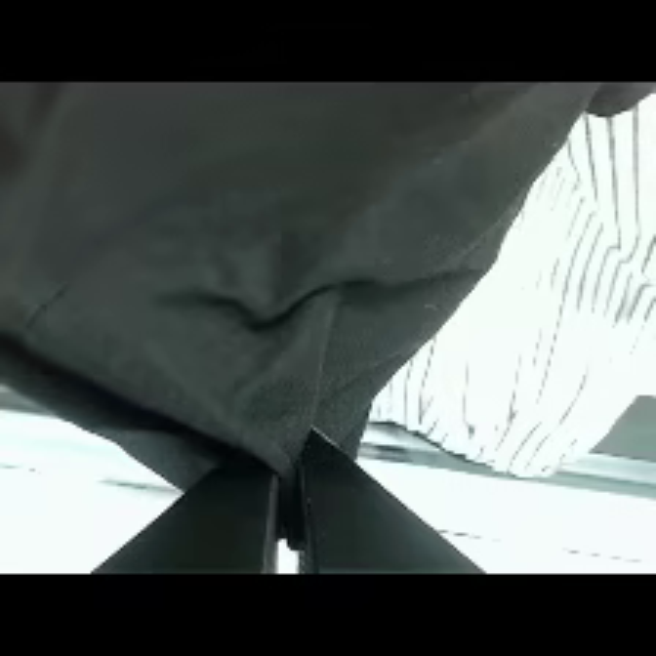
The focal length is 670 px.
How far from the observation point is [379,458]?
16.48 inches

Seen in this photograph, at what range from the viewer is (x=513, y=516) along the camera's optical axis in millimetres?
417

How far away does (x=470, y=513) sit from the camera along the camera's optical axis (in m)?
0.420

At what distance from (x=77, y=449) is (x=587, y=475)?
0.322 m

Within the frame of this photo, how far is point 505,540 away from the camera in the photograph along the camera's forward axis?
16.52 inches

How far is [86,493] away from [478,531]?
25.5 cm

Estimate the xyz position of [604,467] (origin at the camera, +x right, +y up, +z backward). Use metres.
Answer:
(0.193, -0.062, -0.405)

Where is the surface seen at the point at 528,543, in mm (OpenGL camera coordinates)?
(152, -112, -418)

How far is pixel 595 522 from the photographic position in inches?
16.19

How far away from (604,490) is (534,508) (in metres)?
0.042

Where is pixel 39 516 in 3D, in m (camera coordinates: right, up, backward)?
(-0.165, -0.103, -0.452)

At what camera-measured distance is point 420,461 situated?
41.6 cm

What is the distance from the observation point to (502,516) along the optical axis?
41.8 cm

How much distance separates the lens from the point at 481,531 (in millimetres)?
421

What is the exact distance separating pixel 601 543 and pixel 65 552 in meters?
0.344

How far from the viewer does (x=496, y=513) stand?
41.8 cm
